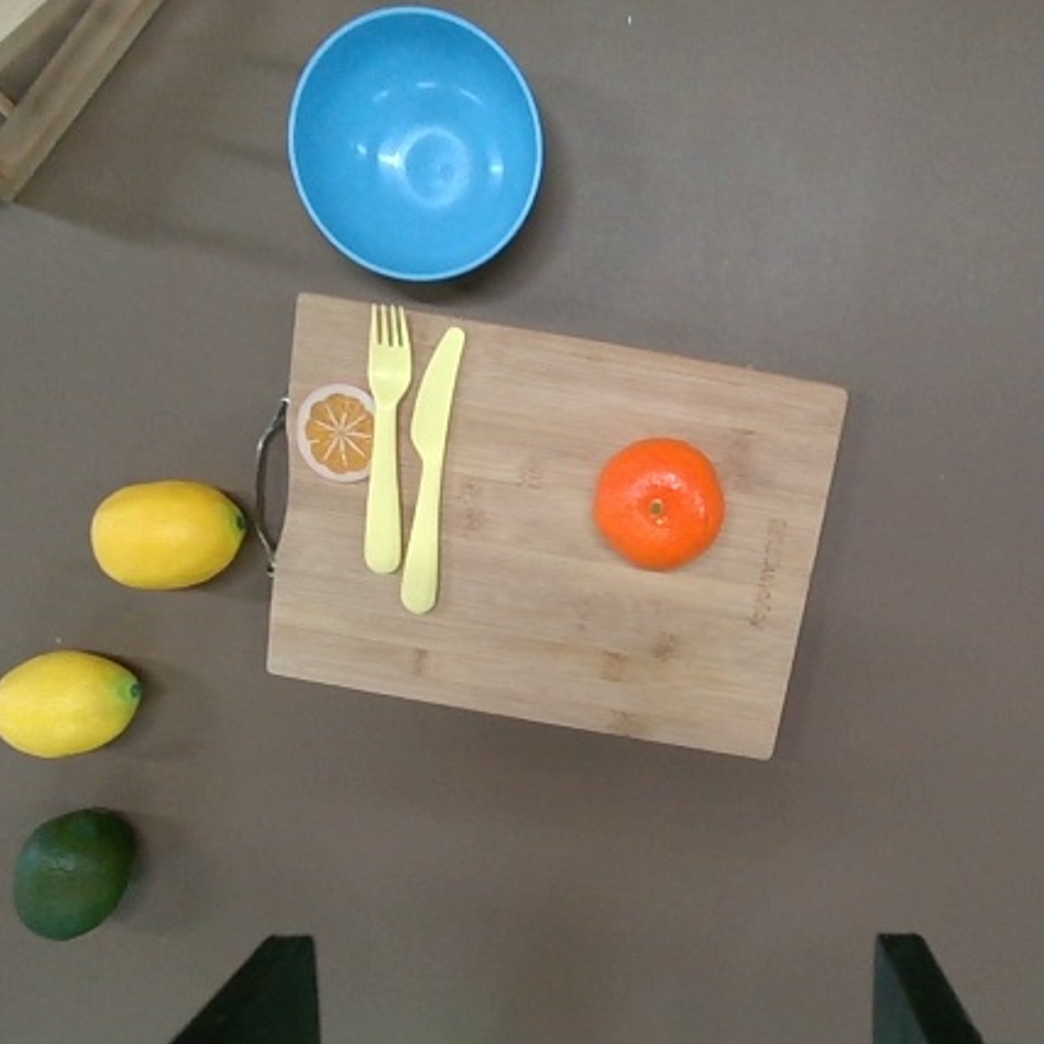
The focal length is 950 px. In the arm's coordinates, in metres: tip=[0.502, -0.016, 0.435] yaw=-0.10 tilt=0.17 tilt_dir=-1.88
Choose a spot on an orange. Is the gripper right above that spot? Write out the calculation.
Orange: pixel (658, 490)
Going straight down, the gripper lands at: (662, 539)
Gap right in the image ≈ -0.002 m
Gap up in the image ≈ 0.028 m
Image right, in the arm's axes = (cos(yaw), sin(yaw)) = (cos(-0.10), sin(-0.10)) = (0.995, -0.100)
Image up, in the arm's axes = (-sin(yaw), cos(yaw)) = (0.100, 0.995)
Move = gap right × image right + gap up × image up = -0.002 × (0.995, -0.100) + 0.028 × (0.100, 0.995) = (0.001, 0.028) m
New position = tip + move = (0.502, -0.016) + (0.001, 0.028) = (0.503, 0.012) m
Distance to move = √(0.001² + 0.028²) = 0.028 m
Lined up (within 0.02 m)? 0.028 ≥ 0.02, so no
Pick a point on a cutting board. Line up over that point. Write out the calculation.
Cutting board: pixel (556, 634)
Going straight down, the gripper lands at: (662, 539)
Gap right in the image ≈ -0.069 m
Gap up in the image ≈ -0.069 m
Image right, in the arm's axes = (cos(yaw), sin(yaw)) = (cos(-0.10), sin(-0.10)) = (0.995, -0.100)
Image up, in the arm's axes = (-sin(yaw), cos(yaw)) = (0.100, 0.995)
Move = gap right × image right + gap up × image up = -0.069 × (0.995, -0.100) + (-0.069) × (0.100, 0.995) = (-0.076, -0.062) m
New position = tip + move = (0.502, -0.016) + (-0.076, -0.062) = (0.426, -0.078) m
Distance to move = √((-0.076)² + (-0.062)²) = 0.098 m
Lined up already (within 0.02 m)? 0.098 ≥ 0.02, so no
